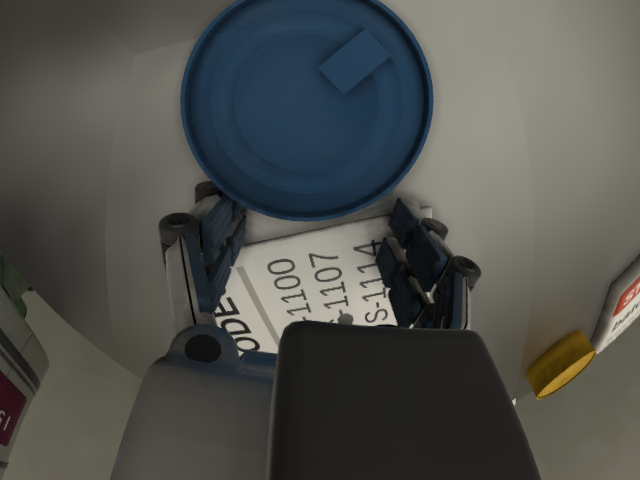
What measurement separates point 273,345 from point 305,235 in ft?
0.379

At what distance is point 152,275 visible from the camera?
18.4 cm

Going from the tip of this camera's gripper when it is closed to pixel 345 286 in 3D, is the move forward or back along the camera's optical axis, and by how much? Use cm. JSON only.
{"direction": "forward", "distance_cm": 4.1}

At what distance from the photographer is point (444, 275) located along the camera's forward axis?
10.5cm

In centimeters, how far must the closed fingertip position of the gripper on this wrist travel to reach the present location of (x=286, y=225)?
2.7

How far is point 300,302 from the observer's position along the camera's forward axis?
197 millimetres

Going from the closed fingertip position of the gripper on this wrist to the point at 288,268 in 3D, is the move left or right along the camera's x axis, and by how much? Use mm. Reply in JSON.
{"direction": "left", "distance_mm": 20}

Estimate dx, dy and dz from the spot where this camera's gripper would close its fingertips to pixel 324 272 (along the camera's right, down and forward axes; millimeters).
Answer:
(4, 27, 33)

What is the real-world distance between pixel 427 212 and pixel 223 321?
0.571ft

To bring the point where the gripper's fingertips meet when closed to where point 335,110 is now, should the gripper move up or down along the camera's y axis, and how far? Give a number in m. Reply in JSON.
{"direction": "up", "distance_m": 0.044}

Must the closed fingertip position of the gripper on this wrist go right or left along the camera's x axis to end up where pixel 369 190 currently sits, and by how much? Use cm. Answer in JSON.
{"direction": "right", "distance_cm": 2.2}

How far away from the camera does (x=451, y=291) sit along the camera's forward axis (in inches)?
3.47

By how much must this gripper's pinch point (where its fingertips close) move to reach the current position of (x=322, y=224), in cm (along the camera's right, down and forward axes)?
(0.2, -0.5, 1.8)

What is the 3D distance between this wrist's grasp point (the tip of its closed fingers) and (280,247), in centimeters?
3.3

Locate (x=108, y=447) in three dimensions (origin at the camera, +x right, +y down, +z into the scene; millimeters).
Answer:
(-1210, 1187, 896)

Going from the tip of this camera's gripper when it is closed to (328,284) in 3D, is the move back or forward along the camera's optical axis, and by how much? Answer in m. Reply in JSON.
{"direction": "forward", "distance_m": 0.039}

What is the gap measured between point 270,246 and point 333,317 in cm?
7.9

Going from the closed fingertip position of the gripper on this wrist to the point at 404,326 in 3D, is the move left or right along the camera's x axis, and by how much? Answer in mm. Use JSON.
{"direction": "right", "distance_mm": 42}

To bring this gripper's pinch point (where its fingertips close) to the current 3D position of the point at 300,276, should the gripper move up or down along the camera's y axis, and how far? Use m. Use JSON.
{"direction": "down", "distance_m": 0.030}

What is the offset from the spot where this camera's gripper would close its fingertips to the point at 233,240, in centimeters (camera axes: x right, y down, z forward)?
(-4.4, 0.5, -1.4)
